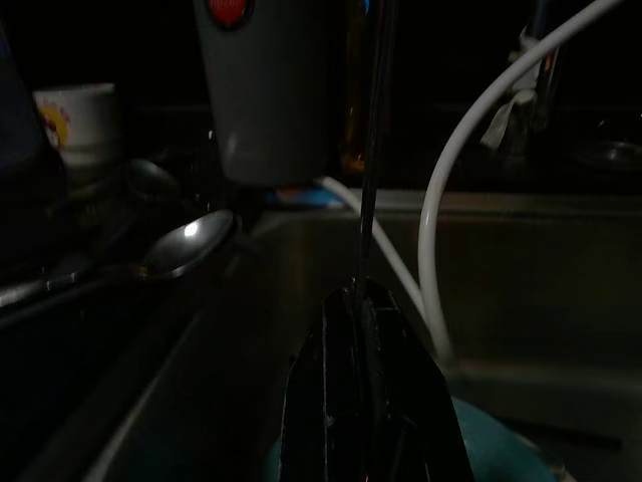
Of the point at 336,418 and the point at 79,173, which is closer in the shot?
the point at 336,418

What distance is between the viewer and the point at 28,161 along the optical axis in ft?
1.50

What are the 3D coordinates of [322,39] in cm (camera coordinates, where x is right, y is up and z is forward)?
(0.1, 16.8, 34.5)

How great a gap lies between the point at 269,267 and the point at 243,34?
0.19m

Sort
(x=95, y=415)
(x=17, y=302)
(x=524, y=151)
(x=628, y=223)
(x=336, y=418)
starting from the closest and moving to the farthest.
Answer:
1. (x=336, y=418)
2. (x=95, y=415)
3. (x=17, y=302)
4. (x=628, y=223)
5. (x=524, y=151)

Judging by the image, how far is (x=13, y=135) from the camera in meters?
0.45

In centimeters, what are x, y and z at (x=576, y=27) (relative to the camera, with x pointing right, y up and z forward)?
(16.8, 13.6, 26.4)

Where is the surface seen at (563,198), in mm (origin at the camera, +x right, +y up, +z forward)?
(218, 33, 361)

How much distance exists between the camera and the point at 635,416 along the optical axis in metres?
0.37

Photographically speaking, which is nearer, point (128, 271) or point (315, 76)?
point (128, 271)

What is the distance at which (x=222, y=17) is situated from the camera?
1.049ft

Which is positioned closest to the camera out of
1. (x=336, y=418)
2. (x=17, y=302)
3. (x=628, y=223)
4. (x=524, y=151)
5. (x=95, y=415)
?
(x=336, y=418)

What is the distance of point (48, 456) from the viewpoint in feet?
0.51

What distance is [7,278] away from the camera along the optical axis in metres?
0.25

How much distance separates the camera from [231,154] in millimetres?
380

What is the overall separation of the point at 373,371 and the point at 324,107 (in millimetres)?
338

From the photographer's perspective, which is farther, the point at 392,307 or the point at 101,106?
the point at 101,106

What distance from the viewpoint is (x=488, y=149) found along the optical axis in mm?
418

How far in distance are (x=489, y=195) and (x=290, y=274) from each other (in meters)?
0.20

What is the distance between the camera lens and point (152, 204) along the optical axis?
34.7cm

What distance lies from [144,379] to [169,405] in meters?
0.02

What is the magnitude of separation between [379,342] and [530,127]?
0.37m

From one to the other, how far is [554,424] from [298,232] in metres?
0.30
